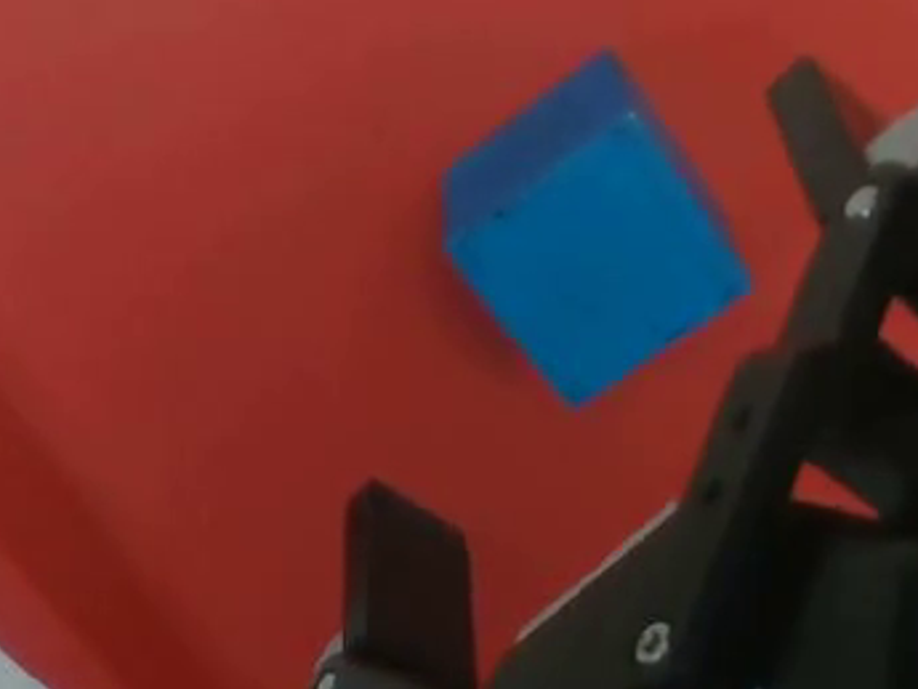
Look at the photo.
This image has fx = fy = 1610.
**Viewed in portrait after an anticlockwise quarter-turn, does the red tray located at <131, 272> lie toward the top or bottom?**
bottom

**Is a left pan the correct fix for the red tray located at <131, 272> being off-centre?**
yes

